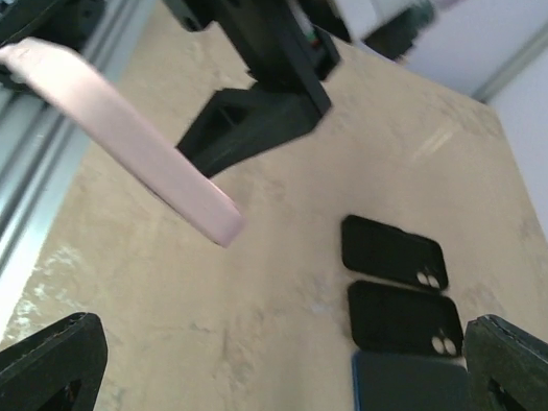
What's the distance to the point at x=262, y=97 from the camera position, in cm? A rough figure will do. Close to 19cm.
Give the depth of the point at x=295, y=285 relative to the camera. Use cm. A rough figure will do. Maybe 44cm.
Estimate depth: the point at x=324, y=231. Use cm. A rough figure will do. It's 50cm away.
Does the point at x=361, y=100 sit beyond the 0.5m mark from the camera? yep
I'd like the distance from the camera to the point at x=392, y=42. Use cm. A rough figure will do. The depth is 12cm.
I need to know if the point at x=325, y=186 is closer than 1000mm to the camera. yep
